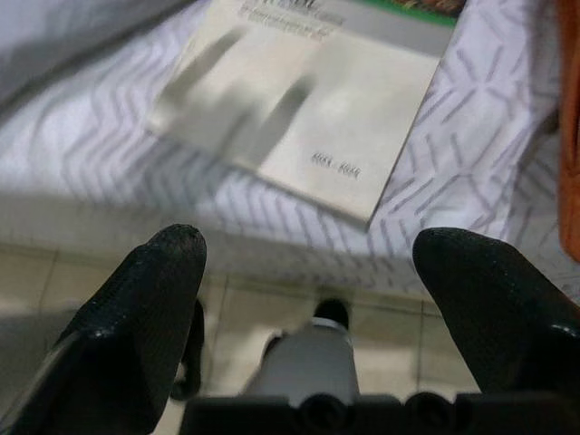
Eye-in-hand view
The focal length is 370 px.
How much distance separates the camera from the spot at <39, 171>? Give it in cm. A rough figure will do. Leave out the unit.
30
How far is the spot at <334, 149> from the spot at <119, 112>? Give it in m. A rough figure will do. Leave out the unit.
0.18
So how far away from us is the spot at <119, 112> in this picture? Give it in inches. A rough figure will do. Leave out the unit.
12
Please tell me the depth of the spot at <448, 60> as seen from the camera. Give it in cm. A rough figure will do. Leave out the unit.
27
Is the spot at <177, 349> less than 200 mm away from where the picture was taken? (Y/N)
Y
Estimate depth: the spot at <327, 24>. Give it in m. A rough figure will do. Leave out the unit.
0.29
